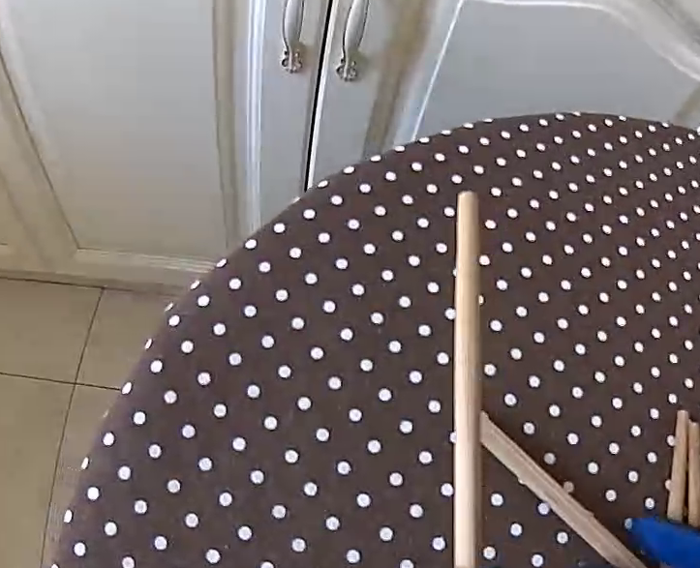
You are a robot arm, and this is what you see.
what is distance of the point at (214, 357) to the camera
Looks like 18.5 cm.

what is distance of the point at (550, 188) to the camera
Looks like 23.6 cm.

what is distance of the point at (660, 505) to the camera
Looks like 17.5 cm.

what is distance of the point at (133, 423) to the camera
Looks like 17.2 cm.

